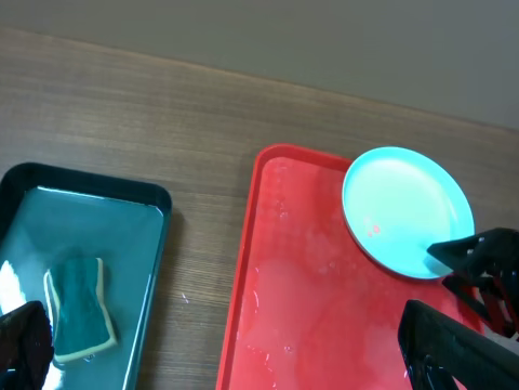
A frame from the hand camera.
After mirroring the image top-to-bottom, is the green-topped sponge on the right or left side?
left
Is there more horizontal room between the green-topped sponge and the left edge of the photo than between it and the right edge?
no
